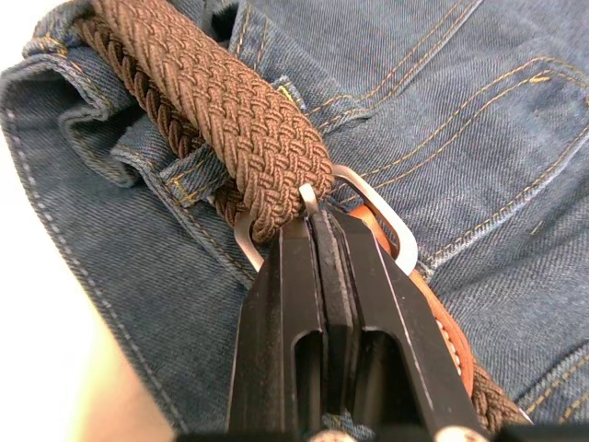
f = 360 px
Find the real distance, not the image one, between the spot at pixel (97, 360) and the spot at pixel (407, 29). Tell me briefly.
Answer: About 17.7 cm apart.
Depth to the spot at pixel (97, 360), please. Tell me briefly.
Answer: 10.4 cm, roughly.
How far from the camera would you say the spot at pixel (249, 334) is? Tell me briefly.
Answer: Estimated at 6.0 cm.
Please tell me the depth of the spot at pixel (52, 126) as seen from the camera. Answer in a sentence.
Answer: I'd estimate 11.7 cm.
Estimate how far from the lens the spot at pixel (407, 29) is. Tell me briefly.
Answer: Maybe 16.3 cm.
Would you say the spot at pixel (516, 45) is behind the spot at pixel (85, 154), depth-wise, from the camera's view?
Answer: yes
